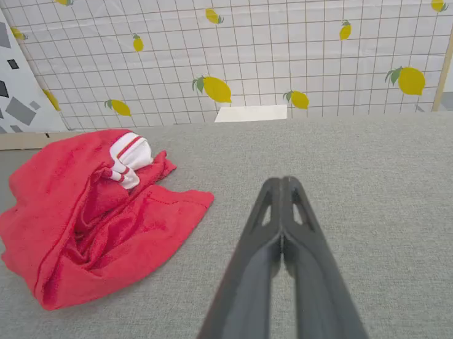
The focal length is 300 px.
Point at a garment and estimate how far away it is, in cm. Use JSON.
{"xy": [96, 224], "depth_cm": 25.0}
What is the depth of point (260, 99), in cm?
95.0
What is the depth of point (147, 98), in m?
0.971
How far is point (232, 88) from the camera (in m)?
0.934
